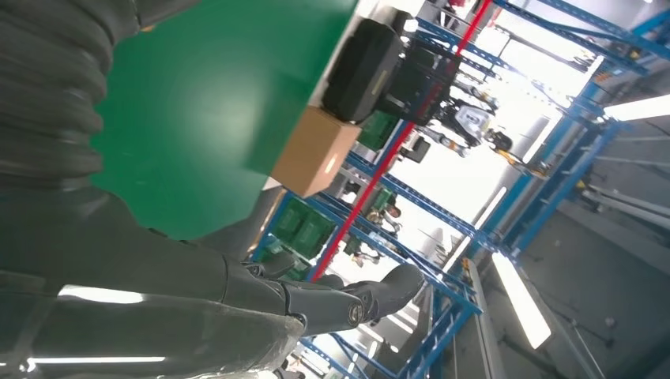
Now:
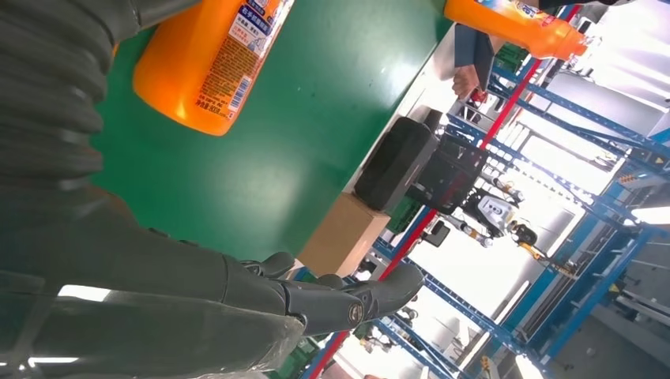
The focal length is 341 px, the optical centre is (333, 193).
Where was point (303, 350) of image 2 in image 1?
[296, 268]
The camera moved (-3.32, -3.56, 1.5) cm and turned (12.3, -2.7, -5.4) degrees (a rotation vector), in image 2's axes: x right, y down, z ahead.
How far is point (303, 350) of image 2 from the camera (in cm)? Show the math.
Same point in image 1: (296, 268)
Lens distortion: small
Without the rotation = (296, 268) rotated by (-12.3, 2.7, 5.4) degrees = (299, 346)
Disparity in x = 299 − 303 = -4 px, too small to triangulate
Estimated depth ≈ 305.6 cm
